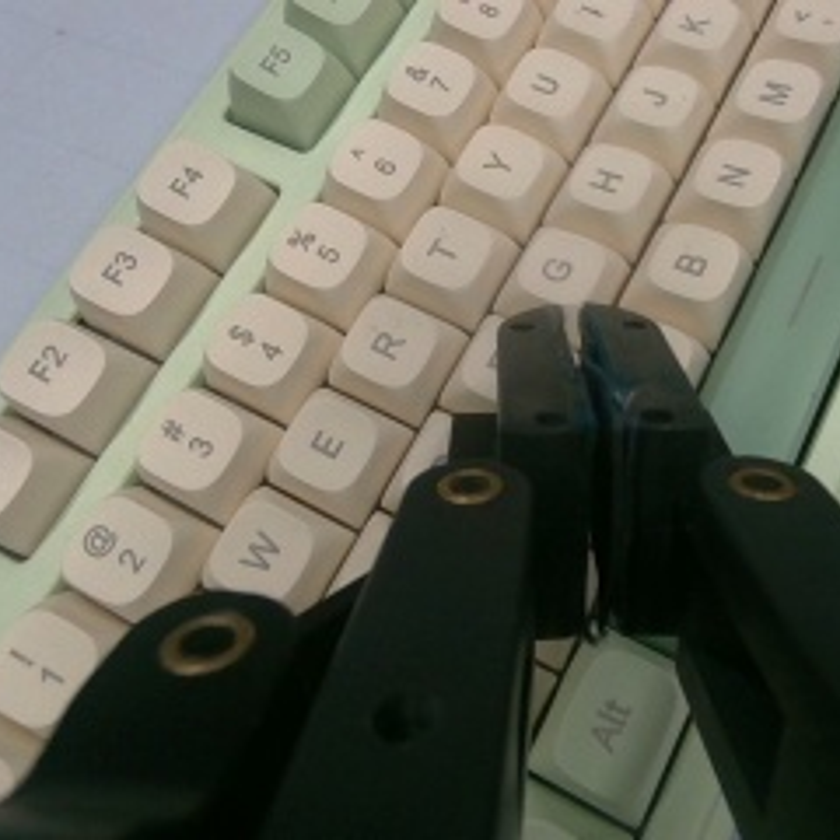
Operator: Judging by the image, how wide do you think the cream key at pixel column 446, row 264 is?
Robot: roughly 0.6 inches
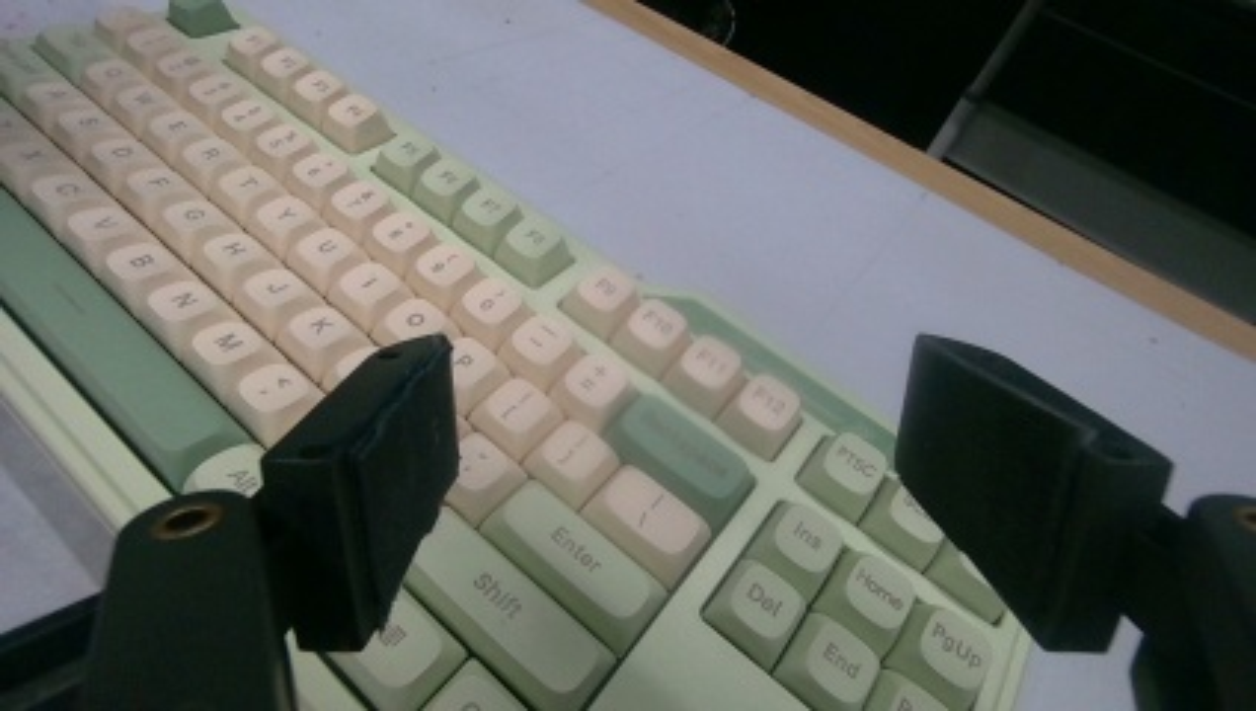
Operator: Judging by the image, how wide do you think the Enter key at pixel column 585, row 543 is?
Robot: roughly 0.6 inches
